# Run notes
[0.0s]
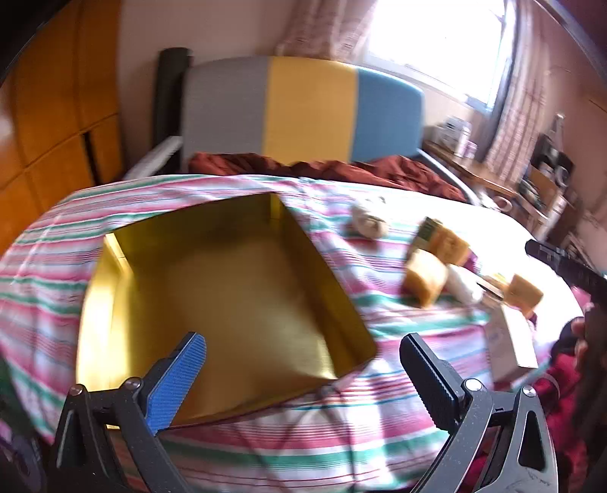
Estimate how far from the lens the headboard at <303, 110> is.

The headboard at <303, 110> has a depth from the camera of 81.5 cm.

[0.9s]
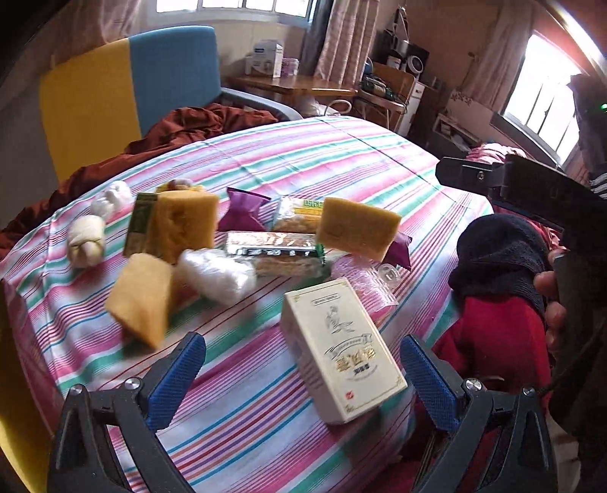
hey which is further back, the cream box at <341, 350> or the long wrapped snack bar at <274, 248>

Given the cream box at <341, 350> and the long wrapped snack bar at <274, 248>, the farther one from the lens is the long wrapped snack bar.

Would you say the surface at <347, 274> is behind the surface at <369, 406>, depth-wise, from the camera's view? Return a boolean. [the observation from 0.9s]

True

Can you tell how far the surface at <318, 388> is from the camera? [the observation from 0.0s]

The surface at <318, 388> is at a depth of 15.6 cm.

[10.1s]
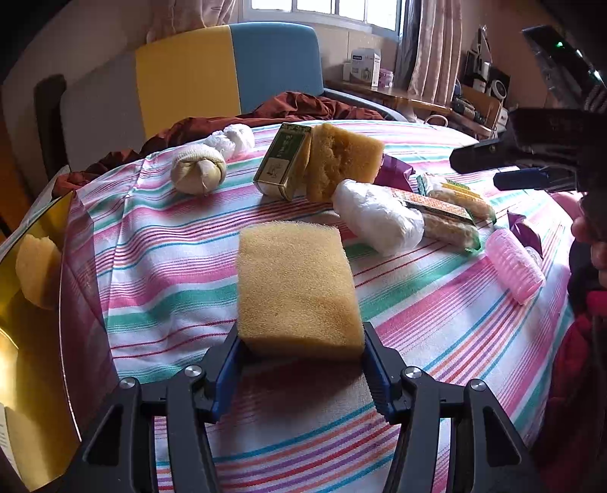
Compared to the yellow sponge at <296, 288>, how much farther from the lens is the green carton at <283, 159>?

The camera's distance to the green carton at <283, 159> is greater than its distance to the yellow sponge at <296, 288> by 8.4 cm.

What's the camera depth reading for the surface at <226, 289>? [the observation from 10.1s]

From the lens, the surface at <226, 289> is about 14.1 cm away.

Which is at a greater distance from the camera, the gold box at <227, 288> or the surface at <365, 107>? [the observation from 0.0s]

Between the surface at <365, 107> and the gold box at <227, 288>, the one that lies farther from the camera is the surface at <365, 107>.

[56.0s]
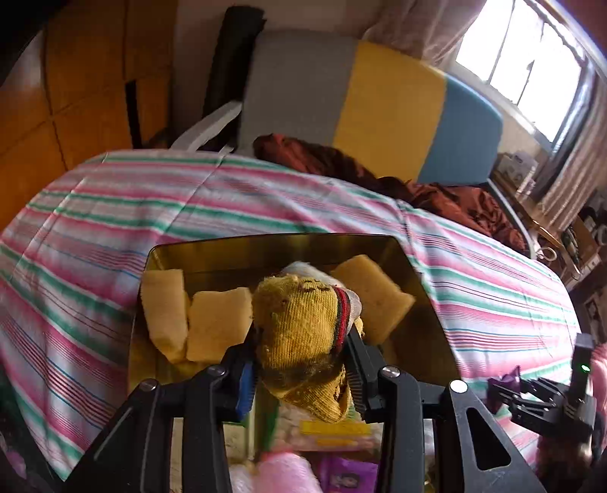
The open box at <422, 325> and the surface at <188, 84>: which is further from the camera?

Ranking the open box at <422, 325> and the surface at <188, 84> by depth, the farther comes out as the surface at <188, 84>.

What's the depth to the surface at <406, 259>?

The estimated depth of the surface at <406, 259> from the camera is 24.1 cm.

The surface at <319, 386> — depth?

The surface at <319, 386> sits 9.6 cm from the camera.

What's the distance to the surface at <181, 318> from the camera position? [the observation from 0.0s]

From the lens, the surface at <181, 318> is about 23.5 cm away.

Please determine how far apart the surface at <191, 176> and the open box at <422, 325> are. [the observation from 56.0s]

The surface at <191, 176> and the open box at <422, 325> sit about 41.0 cm from each other.

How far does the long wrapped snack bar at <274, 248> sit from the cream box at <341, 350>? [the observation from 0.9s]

distance from the cream box at <341, 350> to the long wrapped snack bar at <274, 248> is roughly 12.4 cm

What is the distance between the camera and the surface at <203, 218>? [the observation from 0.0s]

Seen from the camera, the surface at <203, 218> lies at a depth of 32.1 cm.

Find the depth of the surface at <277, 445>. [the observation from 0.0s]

The camera depth at the surface at <277, 445> is 15.7 cm.

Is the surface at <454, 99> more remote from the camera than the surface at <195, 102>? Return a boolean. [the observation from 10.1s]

True

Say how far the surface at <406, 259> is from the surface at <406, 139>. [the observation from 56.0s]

Straight-line distance, the surface at <406, 259> to the surface at <406, 139>: 75.3 cm.

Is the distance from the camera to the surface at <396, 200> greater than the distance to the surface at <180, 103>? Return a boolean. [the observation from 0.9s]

False

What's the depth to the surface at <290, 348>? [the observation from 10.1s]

In camera coordinates, the surface at <290, 348> has a depth of 9.4 cm.

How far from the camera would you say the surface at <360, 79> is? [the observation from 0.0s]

The surface at <360, 79> lies at roughly 76.1 cm from the camera.

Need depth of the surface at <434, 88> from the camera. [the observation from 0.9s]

The depth of the surface at <434, 88> is 171.9 cm.

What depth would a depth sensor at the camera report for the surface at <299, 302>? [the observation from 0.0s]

The estimated depth of the surface at <299, 302> from the camera is 27.0 cm.

